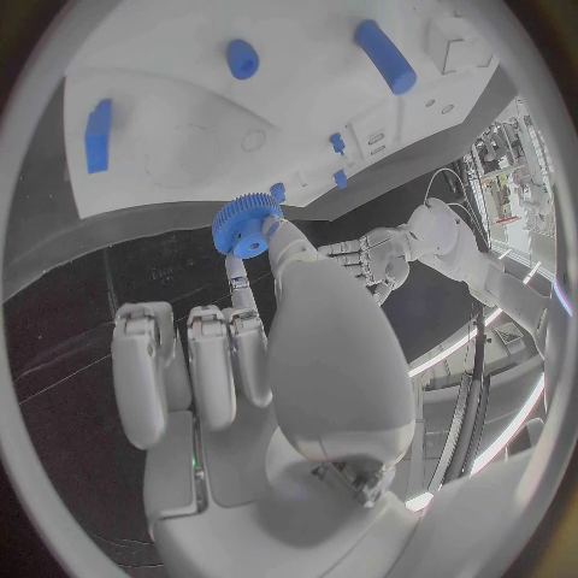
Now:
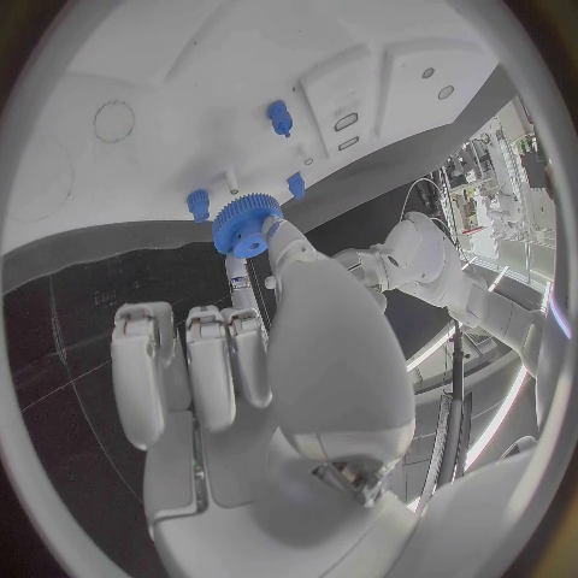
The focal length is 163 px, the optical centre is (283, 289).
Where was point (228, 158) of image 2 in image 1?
[302, 163]
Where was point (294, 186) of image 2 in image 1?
[338, 178]
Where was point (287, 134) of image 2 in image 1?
[341, 152]
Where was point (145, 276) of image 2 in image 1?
[197, 254]
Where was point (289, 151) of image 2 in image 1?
[338, 157]
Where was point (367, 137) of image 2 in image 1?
[391, 144]
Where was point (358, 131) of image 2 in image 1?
[384, 142]
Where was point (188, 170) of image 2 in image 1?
[279, 170]
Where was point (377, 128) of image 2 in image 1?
[397, 138]
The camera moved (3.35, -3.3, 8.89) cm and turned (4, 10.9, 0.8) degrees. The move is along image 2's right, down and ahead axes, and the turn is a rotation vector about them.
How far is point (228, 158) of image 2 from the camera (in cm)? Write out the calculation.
Same point in image 1: (302, 163)
Lens distortion: too large to triangulate
Depth by eye: about 11.8 cm
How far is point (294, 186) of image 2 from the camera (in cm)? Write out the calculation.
Same point in image 1: (338, 178)
Lens distortion: too large to triangulate
Depth by eye: about 19.3 cm
